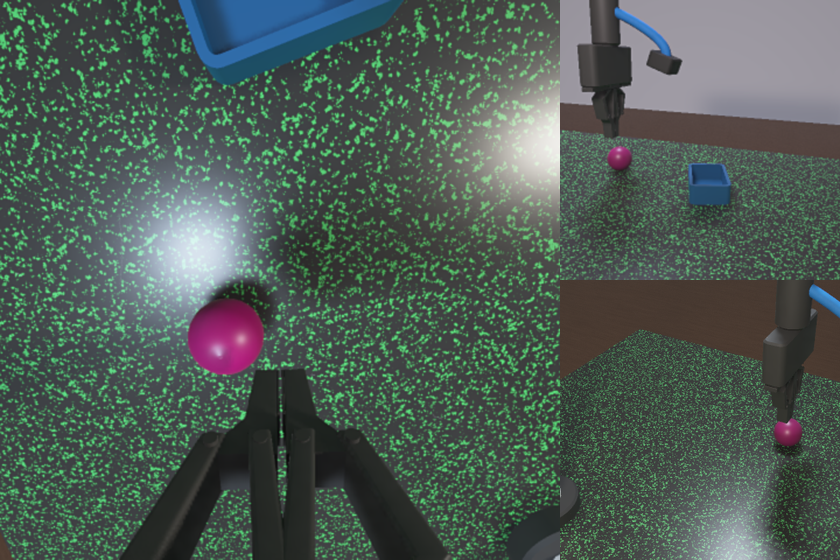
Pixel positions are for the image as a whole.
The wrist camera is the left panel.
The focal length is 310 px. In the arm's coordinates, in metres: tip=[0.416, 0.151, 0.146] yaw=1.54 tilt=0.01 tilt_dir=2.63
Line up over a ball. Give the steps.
Ball: at (225, 336)
Spot straight below the gripper: (278, 312)
Offset right in the image ~ -0.027 m
Offset up in the image ~ 0.006 m, after correcting for the viewing angle (in raw pixels, the point is below the landing spot)
Image right, in the arm's axes = (cos(yaw), sin(yaw)) = (cos(1.54), sin(1.54)) = (0.031, 1.000)
Image up, in the arm's axes = (-sin(yaw), cos(yaw)) = (-1.000, 0.031)
Move = offset right * image right + offset up * image up = -0.027 * (0.031, 1.000) + 0.006 * (-1.000, 0.031) = (-0.007, -0.027) m
New position = tip + move = (0.416, 0.151) + (-0.007, -0.027) = (0.409, 0.124) m
Distance to move = sqrt((-0.007)**2 + (-0.027)**2) = 0.028 m
Lined up already (within 0.02 m)? 0.028 >= 0.02, so no
